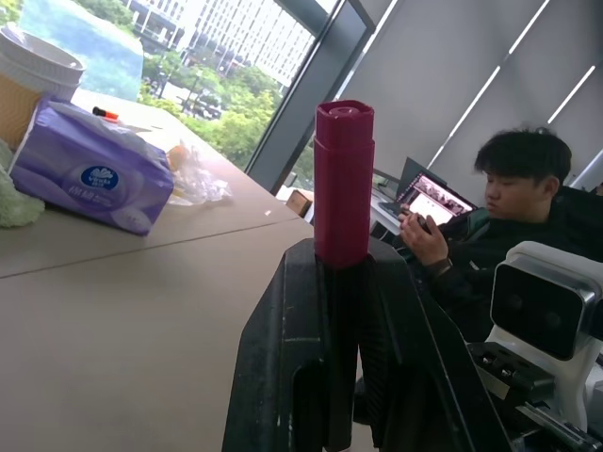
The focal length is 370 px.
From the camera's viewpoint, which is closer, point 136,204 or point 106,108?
point 136,204

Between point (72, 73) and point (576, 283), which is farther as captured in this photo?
point (72, 73)

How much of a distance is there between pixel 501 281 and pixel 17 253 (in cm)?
30.2

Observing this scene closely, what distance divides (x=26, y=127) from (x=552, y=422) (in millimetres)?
435

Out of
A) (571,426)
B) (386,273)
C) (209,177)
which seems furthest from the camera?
(209,177)

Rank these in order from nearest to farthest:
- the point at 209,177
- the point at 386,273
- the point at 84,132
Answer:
the point at 386,273, the point at 84,132, the point at 209,177

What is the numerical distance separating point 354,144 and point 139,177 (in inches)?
11.61

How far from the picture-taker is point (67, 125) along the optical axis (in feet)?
0.979

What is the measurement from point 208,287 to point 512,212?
831mm

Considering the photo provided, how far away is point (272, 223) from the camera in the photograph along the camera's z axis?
1.886ft

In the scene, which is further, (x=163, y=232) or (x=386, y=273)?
(x=163, y=232)

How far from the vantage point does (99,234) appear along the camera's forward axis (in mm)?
317

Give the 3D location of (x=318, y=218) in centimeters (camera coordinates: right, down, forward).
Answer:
(0.3, -0.3, 7.6)

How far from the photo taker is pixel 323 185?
7.3 cm

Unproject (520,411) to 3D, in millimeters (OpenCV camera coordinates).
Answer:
(95, 78, 161)

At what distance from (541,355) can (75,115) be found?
1.218 ft

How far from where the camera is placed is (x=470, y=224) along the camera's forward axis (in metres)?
1.036

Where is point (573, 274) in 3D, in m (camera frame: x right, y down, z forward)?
(0.123, 0.019, 0.168)

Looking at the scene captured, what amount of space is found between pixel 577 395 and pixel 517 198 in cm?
83.7

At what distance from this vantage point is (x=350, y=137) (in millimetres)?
68

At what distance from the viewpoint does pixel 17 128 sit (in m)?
0.334

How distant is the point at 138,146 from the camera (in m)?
0.332

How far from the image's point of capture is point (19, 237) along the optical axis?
0.862 ft
